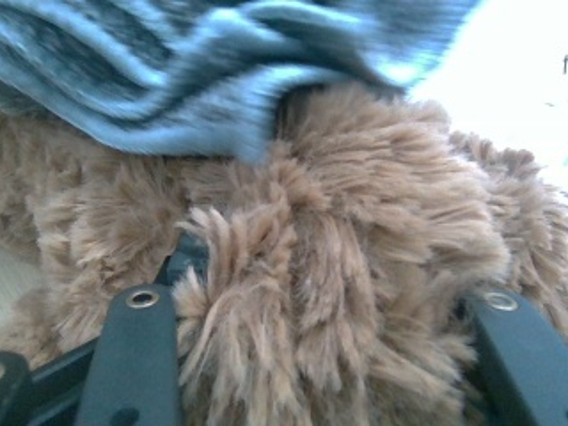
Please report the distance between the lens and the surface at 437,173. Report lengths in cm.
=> about 8.3 cm
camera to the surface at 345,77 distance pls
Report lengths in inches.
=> about 3.5 in
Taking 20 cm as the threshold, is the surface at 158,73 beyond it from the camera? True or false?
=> false
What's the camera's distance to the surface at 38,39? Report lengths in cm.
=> about 10.2 cm
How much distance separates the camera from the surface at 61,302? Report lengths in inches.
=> about 3.6 in
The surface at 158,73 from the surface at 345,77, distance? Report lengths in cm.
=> about 4.4 cm
